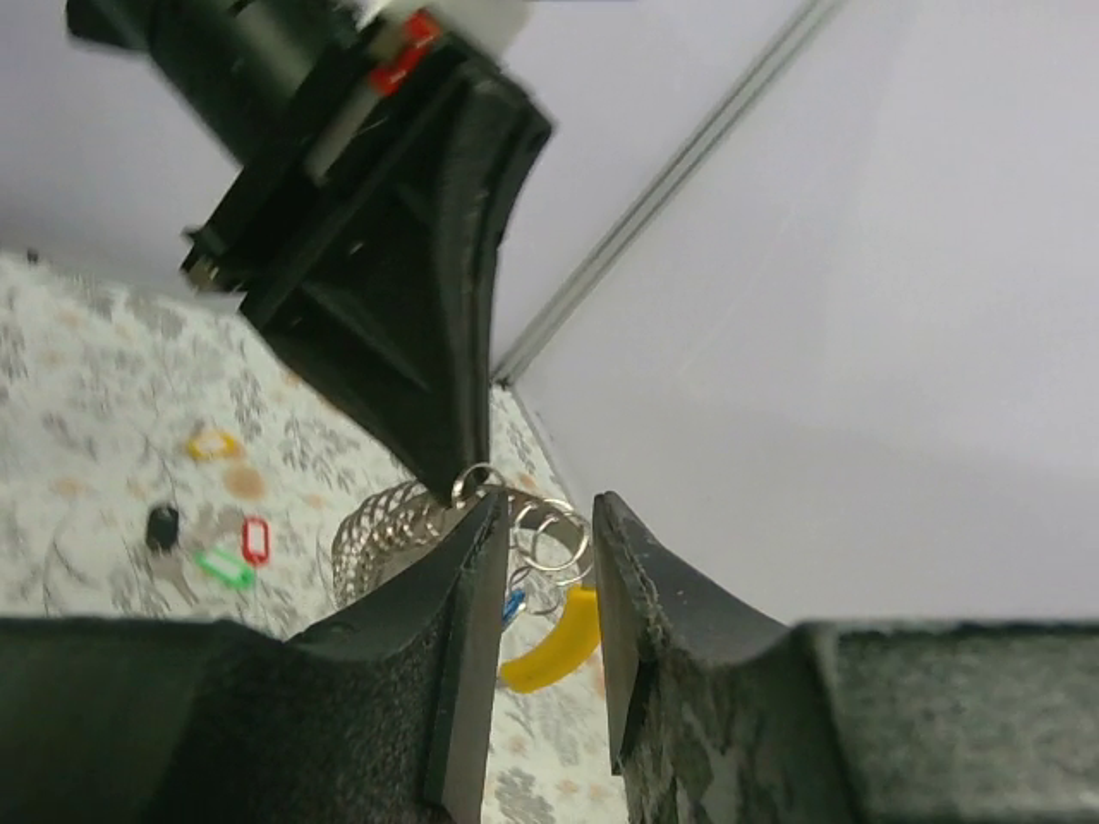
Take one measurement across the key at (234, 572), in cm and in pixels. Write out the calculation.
Physical size ≈ 4.5 cm
Opposite edges: (204, 553), (253, 584)
Apparent size = √((253 - 204)² + (584 - 553)²) = 58 px
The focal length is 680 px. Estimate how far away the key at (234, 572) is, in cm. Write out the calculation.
Distance = focal length · physical size / apparent size = 680 · 4.5 / 58 = 52.8 cm
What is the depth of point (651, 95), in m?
0.850
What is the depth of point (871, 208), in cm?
76.8
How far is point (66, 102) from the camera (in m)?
0.600
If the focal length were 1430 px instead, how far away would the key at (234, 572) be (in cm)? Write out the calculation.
Distance = focal length · physical size / apparent size = 1430 · 4.5 / 58 = 110.9 cm
